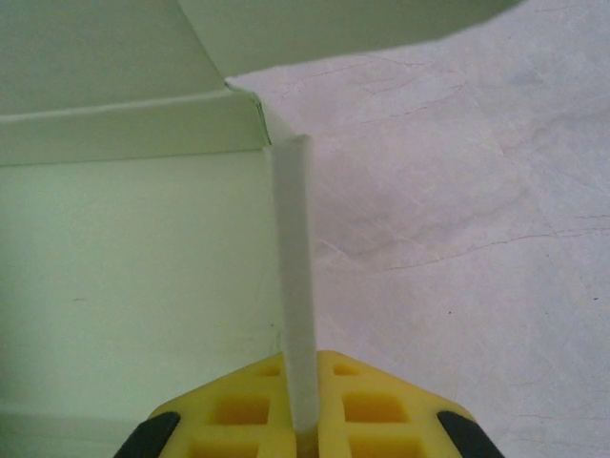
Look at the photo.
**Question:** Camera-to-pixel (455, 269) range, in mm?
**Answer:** 186

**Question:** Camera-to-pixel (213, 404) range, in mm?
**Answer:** 68

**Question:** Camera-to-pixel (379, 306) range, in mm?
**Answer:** 193

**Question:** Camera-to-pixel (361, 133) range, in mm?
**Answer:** 190

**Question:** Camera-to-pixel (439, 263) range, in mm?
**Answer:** 187

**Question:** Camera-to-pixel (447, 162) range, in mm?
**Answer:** 184

